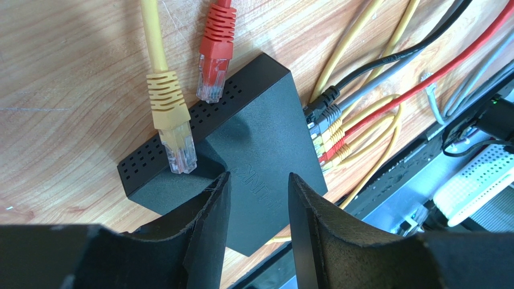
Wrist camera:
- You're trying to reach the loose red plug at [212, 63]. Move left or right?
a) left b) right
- a)
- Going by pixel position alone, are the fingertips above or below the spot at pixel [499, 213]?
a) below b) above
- b)
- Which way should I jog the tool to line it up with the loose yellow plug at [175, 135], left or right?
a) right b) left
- b)
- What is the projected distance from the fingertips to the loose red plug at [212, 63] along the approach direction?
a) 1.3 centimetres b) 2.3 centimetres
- b)
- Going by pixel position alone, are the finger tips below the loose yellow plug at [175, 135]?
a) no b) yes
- b)
